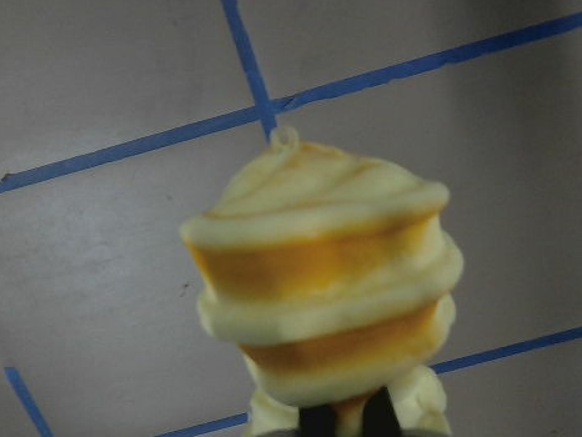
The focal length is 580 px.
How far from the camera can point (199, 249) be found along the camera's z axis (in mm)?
125

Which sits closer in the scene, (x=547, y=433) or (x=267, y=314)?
(x=267, y=314)

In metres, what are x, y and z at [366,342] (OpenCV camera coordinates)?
(0.016, 0.027, 0.127)

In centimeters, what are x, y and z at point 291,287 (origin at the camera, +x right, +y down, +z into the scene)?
(0.0, 1.5, 12.3)

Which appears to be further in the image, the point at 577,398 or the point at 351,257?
the point at 577,398

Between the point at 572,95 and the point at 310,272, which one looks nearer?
the point at 310,272

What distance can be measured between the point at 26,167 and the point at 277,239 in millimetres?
327

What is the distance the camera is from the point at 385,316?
4.88 inches

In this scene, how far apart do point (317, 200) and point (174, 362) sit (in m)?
0.365

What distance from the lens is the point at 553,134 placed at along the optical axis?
395 mm

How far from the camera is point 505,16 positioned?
36.4 centimetres

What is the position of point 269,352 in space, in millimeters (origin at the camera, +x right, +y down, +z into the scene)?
(-5, 29, 129)

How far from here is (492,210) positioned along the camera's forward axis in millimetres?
416

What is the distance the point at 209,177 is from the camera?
15.71 inches

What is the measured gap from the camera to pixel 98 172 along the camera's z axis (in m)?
0.395

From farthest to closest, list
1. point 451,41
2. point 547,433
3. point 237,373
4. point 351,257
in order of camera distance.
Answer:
point 547,433 → point 237,373 → point 451,41 → point 351,257

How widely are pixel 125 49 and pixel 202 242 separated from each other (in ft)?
0.912

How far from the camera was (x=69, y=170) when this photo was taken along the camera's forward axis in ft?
1.291

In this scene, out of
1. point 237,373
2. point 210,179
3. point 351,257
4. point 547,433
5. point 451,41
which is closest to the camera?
point 351,257

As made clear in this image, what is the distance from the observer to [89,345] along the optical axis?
0.448m

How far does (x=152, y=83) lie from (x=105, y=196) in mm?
87

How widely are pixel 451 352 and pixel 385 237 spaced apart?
1.216ft
